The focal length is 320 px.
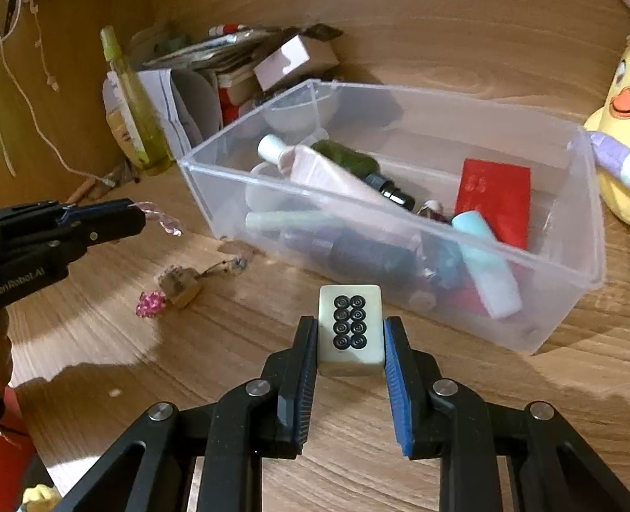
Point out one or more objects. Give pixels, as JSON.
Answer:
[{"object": "clear plastic bin", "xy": [538, 305]}]

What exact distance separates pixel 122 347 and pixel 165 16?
20.78 inches

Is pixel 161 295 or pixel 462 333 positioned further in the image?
pixel 161 295

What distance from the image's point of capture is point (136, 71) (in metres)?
0.310

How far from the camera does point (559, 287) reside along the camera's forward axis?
0.322 feet

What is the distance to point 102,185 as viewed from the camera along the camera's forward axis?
42.0 cm

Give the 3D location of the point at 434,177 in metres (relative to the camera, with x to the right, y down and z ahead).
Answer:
(0.105, -0.069, 0.263)

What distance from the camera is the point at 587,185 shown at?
126 mm

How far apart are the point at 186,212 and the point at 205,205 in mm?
83

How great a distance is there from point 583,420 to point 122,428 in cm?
26.9

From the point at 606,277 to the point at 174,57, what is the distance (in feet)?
1.628

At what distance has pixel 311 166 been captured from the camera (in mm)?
225

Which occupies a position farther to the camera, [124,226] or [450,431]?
[124,226]

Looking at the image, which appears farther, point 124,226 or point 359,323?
point 124,226

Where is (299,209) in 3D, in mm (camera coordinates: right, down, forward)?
(-8, -25, 169)

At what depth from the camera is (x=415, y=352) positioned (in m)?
0.097

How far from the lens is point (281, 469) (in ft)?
0.436

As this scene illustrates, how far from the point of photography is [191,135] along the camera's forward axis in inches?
13.13
